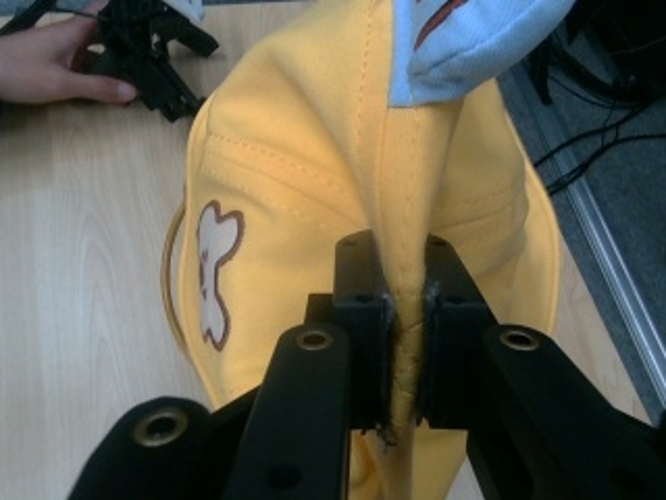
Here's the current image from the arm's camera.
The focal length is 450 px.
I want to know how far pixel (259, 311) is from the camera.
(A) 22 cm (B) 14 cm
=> B
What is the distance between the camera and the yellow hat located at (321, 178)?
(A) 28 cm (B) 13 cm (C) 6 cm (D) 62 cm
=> B
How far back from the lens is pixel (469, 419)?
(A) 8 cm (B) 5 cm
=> A
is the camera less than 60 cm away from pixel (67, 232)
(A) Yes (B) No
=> A
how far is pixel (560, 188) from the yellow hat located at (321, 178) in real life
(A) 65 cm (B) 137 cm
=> B
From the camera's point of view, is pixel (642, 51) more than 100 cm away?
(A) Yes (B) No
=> A
